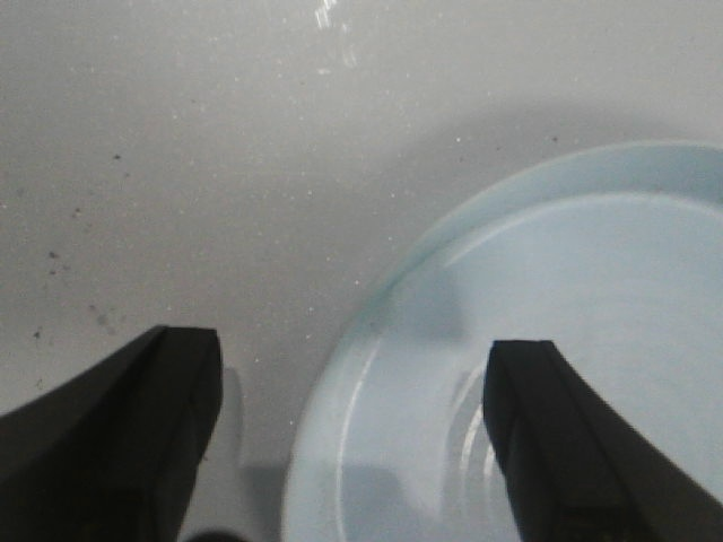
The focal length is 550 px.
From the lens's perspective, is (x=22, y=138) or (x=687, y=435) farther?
(x=687, y=435)

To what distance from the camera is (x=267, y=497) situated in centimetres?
14.9

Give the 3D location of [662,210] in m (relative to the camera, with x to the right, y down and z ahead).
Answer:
(0.083, -0.010, 0.155)

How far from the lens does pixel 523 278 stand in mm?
152

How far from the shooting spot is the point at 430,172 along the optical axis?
14.8cm

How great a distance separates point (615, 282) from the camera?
155mm

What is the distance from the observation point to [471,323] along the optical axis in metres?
0.152

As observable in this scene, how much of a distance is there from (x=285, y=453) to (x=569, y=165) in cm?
10.9

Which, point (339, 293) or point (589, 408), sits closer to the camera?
point (589, 408)

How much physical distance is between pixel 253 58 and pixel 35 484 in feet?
0.353

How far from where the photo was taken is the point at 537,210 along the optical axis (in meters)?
0.151

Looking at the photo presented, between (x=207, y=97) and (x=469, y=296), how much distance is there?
0.283 feet

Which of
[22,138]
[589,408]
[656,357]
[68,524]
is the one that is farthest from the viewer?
[656,357]

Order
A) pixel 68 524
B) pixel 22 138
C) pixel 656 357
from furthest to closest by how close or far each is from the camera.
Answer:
pixel 656 357 > pixel 22 138 > pixel 68 524

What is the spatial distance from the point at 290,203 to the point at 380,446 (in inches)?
2.76

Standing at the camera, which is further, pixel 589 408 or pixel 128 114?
pixel 128 114

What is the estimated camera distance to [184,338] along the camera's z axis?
0.341 ft

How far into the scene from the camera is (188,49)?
140mm

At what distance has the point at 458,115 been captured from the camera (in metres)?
0.147

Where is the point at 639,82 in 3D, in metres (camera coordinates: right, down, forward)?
(0.075, -0.044, 0.152)

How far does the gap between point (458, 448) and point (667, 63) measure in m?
0.120

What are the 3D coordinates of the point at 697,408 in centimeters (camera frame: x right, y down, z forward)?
(9.6, 4.7, 16.0)
